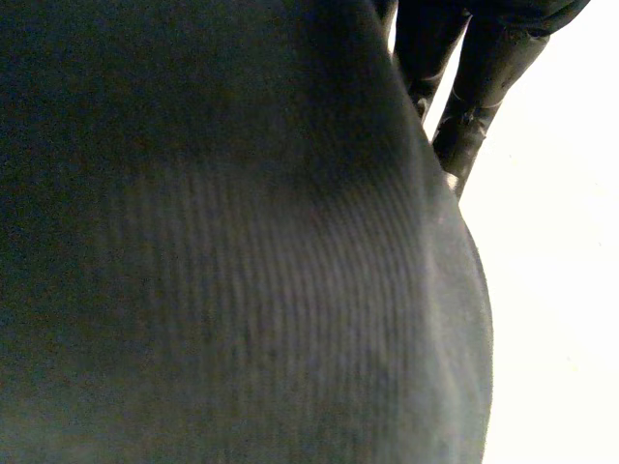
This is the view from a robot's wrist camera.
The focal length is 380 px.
what depth is the spot at pixel (568, 304) at
(in centimeters) Tell me briefly.
About 42.8 centimetres.
From the camera, how far is the spot at pixel (537, 362) in centimeters? Tell me briefly.
I'd estimate 41.2 centimetres.
So how far away from us is the spot at pixel (609, 166) in this picture in centimeters? Tell me briefly.
47.6 centimetres, roughly.
